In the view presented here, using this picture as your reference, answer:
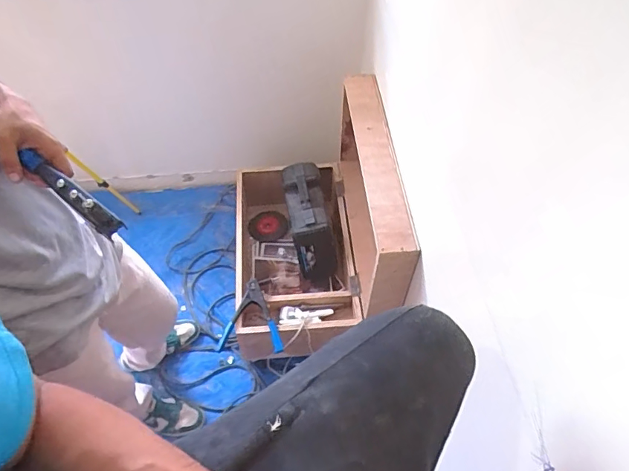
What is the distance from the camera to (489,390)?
941 mm

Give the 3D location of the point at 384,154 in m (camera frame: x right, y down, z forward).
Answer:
(0.187, -0.217, 1.236)

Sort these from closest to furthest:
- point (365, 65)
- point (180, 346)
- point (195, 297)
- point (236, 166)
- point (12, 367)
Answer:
point (12, 367)
point (365, 65)
point (180, 346)
point (195, 297)
point (236, 166)

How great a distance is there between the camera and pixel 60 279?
2.346 feet

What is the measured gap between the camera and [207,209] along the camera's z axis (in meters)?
2.00

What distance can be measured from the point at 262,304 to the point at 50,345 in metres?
0.76

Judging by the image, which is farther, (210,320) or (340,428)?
(210,320)

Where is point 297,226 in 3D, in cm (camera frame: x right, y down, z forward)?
(-5.4, -2.7, 144.5)

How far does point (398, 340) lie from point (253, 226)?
4.562 ft

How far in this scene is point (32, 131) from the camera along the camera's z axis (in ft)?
1.97

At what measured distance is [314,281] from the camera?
5.610 ft

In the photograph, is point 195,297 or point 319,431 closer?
point 319,431

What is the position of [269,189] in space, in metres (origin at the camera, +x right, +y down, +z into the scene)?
(-0.174, -0.180, 1.793)

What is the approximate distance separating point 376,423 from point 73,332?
540mm

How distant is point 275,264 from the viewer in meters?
1.70

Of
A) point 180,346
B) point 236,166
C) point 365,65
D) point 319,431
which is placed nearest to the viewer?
point 319,431

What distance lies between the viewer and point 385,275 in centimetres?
113.3

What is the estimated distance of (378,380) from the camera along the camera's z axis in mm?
451

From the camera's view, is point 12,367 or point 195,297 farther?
point 195,297

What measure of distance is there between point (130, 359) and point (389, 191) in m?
0.97

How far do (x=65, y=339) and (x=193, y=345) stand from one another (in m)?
0.93

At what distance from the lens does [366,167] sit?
1229 mm

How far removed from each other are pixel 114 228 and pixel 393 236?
691 mm
